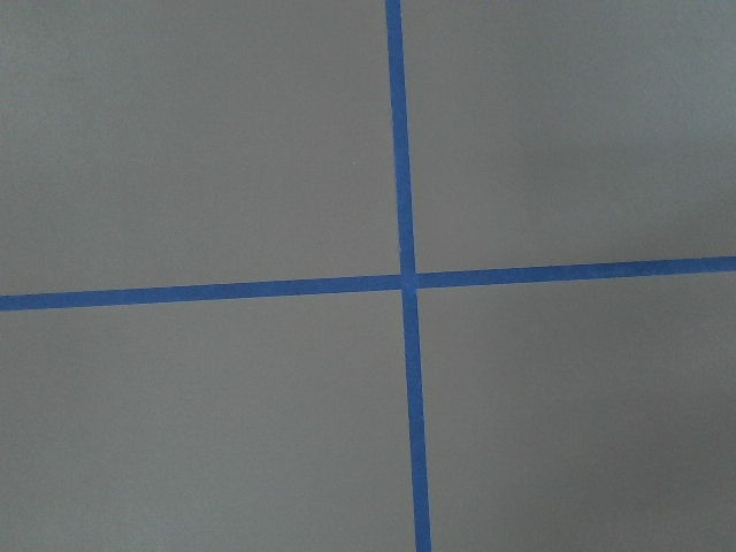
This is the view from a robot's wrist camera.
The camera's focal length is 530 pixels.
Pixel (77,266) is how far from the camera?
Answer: 13.7 inches
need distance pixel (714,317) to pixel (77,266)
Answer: 16.4 inches
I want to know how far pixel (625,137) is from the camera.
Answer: 13.7 inches
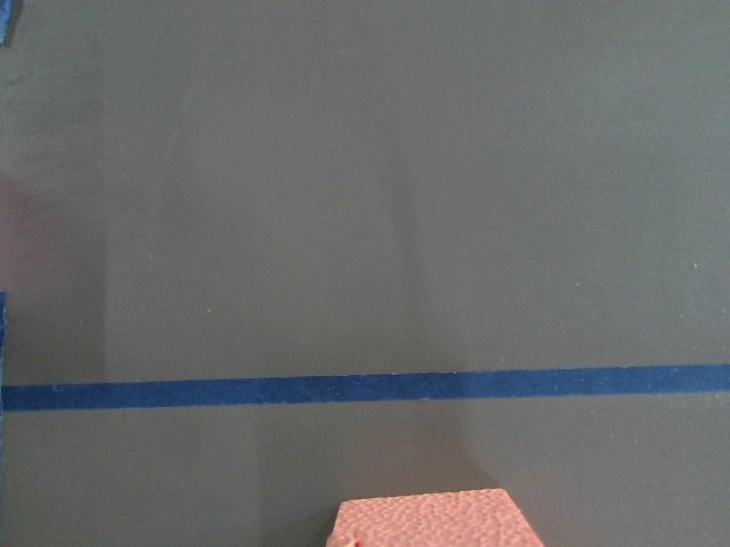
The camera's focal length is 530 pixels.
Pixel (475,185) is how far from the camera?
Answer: 8.0 inches
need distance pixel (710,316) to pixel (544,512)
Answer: 3.7 inches
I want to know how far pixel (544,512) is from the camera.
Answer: 7.5 inches
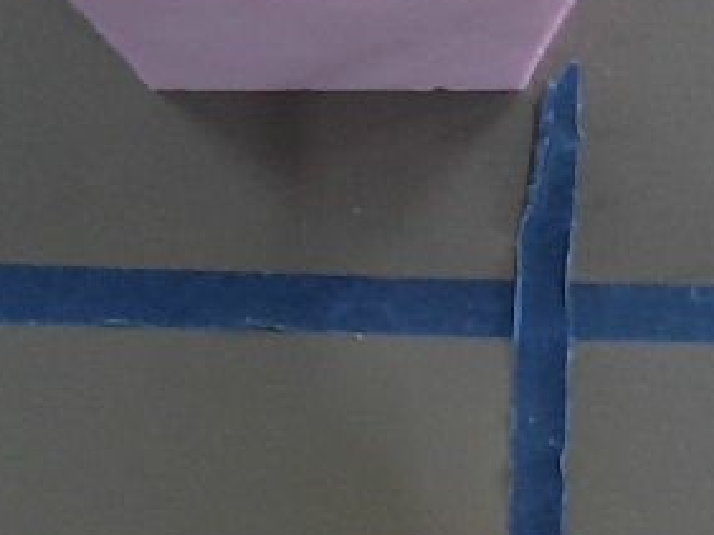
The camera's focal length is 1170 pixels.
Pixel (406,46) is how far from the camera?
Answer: 6.7 inches
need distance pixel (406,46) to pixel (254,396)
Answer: 2.6 inches
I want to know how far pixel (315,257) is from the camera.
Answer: 7.9 inches
